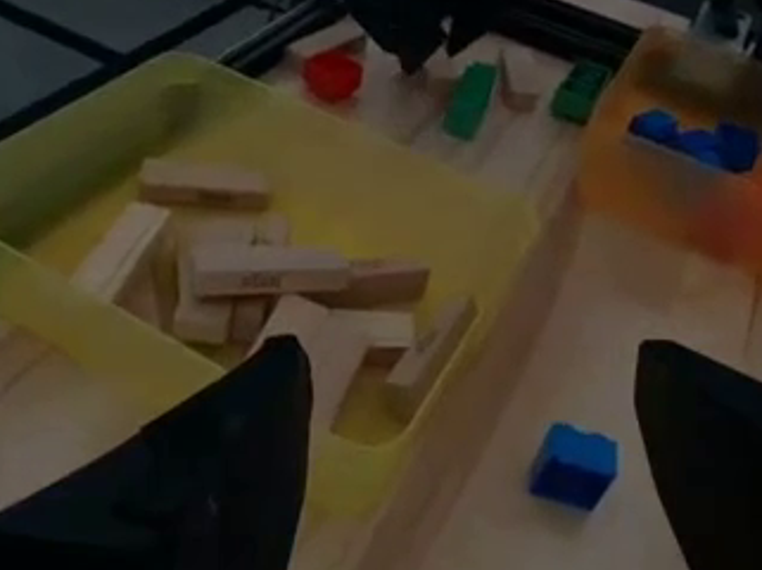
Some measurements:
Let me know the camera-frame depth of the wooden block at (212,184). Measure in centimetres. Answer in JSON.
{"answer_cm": 46.5}
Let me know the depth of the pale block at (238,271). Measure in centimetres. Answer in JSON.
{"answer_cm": 38.2}
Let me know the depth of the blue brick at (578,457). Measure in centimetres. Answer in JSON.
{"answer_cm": 34.6}
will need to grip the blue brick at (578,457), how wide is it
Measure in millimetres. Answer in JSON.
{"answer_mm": 35}
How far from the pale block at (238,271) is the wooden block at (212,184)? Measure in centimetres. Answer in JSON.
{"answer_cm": 10.3}
